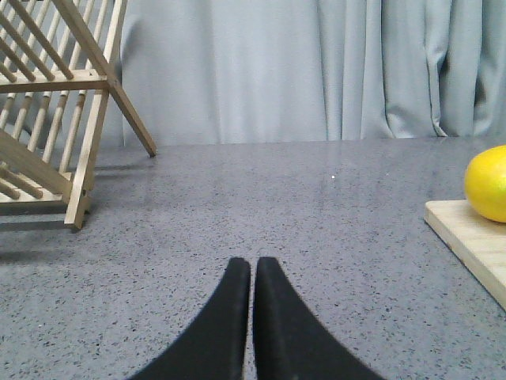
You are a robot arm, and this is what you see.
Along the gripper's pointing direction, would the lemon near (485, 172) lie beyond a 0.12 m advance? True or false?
True.

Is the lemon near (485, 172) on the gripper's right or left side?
Right.

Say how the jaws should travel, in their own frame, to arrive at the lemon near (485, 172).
Right by 0.188 m, down by 0.036 m and forward by 0.194 m.

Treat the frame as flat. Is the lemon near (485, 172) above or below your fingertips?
Above.

